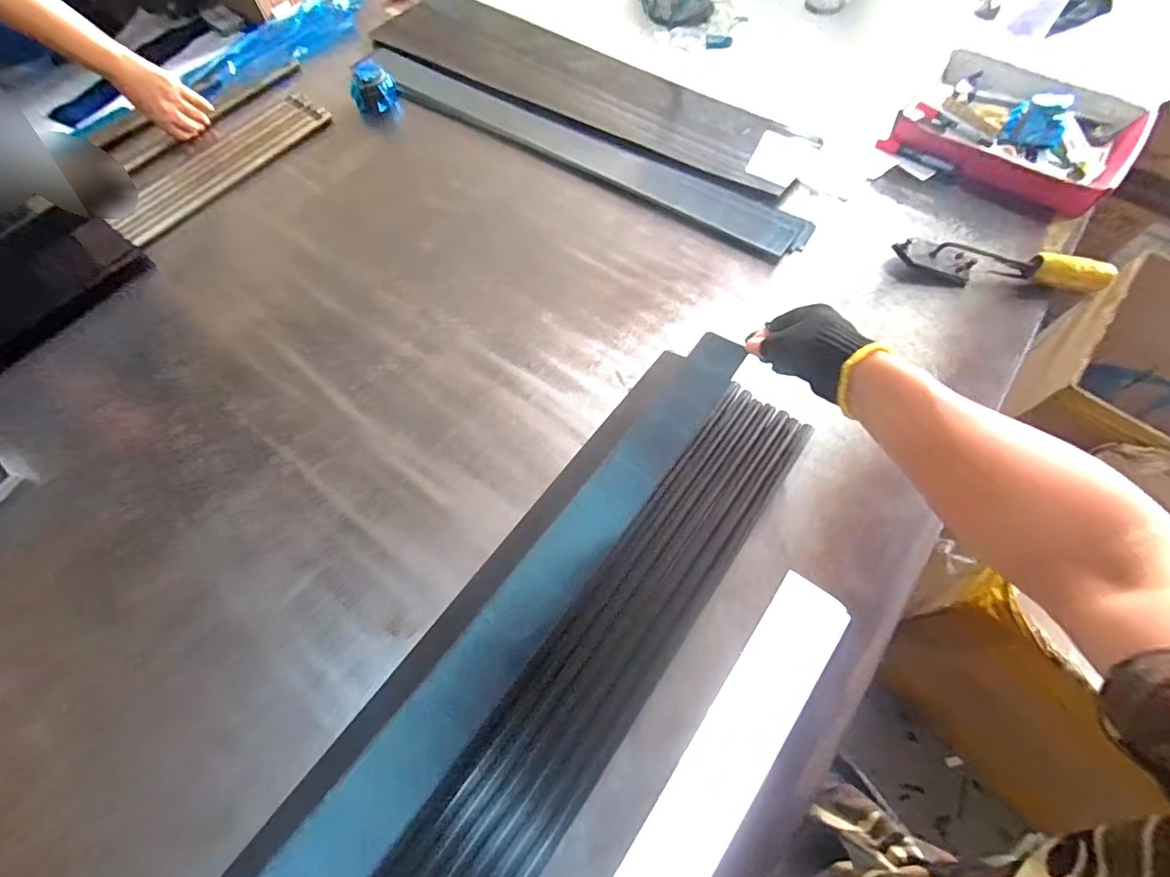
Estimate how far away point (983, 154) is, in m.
0.765
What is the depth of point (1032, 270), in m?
0.658
